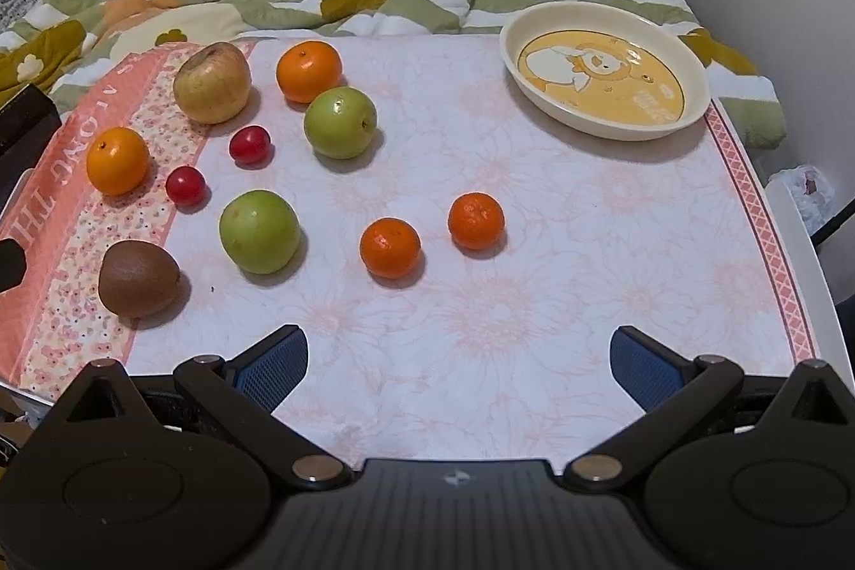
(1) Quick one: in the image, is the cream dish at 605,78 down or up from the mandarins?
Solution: up
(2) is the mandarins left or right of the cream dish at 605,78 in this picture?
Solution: left
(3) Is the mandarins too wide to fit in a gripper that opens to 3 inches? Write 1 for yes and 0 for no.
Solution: 0
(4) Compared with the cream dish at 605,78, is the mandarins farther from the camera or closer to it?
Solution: closer
